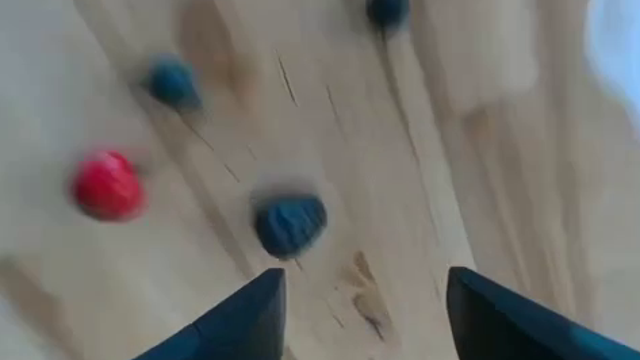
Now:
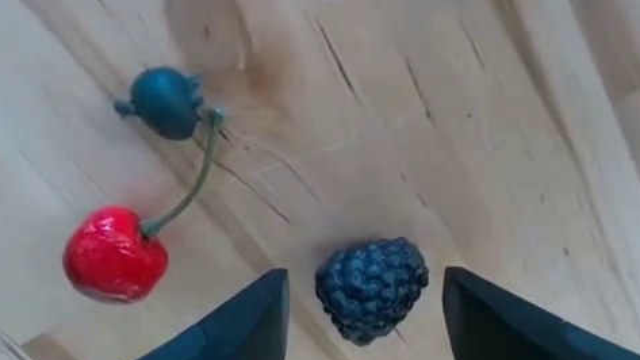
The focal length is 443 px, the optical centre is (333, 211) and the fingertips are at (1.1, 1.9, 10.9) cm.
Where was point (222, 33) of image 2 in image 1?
[213, 47]
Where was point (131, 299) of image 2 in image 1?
[120, 223]
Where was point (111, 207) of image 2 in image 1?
[112, 153]
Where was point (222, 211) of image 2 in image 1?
[189, 167]
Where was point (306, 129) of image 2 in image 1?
[259, 120]
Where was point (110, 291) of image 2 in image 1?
[108, 214]
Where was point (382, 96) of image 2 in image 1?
[310, 104]
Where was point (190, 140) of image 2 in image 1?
[177, 114]
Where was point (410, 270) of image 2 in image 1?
[318, 215]
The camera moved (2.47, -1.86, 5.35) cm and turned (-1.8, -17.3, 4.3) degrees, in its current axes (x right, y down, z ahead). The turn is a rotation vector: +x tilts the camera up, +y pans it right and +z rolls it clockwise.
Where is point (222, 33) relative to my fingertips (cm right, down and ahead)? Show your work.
Same point in image 1: (213, 47)
Lens distortion: small
With the camera's turn undone = (213, 47) rotated by (1.8, 17.3, -4.3) degrees = (337, 42)
Parallax in x = 337 − 222 = 115 px
Pixels from centre = 337 − 333 = 4 px
Depth = (focal length × move right − pixels from centre × move ahead) ÷ parallax = (443 × 2.47 − 4 × 5.35) ÷ 115 = (1094.21 − 21.4) ÷ 115 = 1072.81 ÷ 115 = 9.3 cm
Right of the camera = (x − centre x) × depth ÷ focal length = (222 − 333) × 9.3 ÷ 443 = -2.3 cm
Down from the camera = (y − centre y) × depth ÷ focal length = (33 − 211) × 9.3 ÷ 443 = -3.7 cm
From the fingertips = (right, down, depth) − fingertips = (-2.3, -3.7, 9.3) − (1.1, 1.9, 10.9) = (-3.4, -5.6, -1.6) cm
Between the fingers? no
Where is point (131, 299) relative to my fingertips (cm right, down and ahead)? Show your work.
Same point in image 1: (120, 223)
Lens distortion: small
With the camera's turn undone = (120, 223) rotated by (1.8, 17.3, -4.3) degrees = (269, 218)
Parallax in x = 269 − 131 = 138 px
Pixels from centre = 269 − 333 = -64 px
Depth = (focal length × move right − pixels from centre × move ahead) ÷ parallax = (443 × 2.47 − (-64) × 5.35) ÷ 138 = (1094.21 − (-342.4)) ÷ 138 = 1436.61 ÷ 138 = 10.4 cm
Right of the camera = (x − centre x) × depth ÷ focal length = (131 − 333) × 10.4 ÷ 443 = -4.7 cm
Down from the camera = (y − centre y) × depth ÷ focal length = (299 − 211) × 10.4 ÷ 443 = 2.1 cm
From the fingertips = (right, down, depth) − fingertips = (-4.7, 2.1, 10.4) − (1.1, 1.9, 10.9) = (-5.8, 0.2, -0.5) cm
Between the fingers? no
